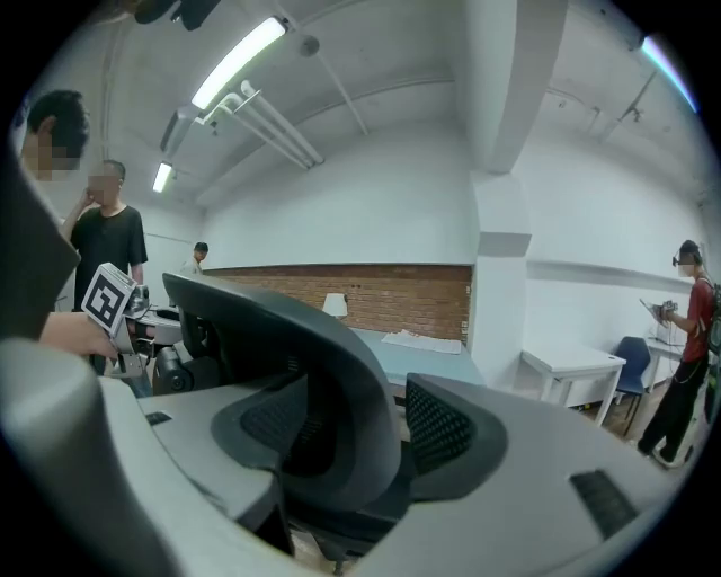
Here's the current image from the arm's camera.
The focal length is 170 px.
distance camera to the surface at (370, 269) (metres): 1.53
lens-to-surface at (326, 160) distance (metres): 1.70
the surface at (421, 204) depth estimate (metres): 1.29
the surface at (408, 344) or the surface at (274, 280) farther away: surface at (274, 280)
the surface at (292, 170) depth (from camera) (metres): 1.92
the surface at (330, 140) depth value (metres): 1.69
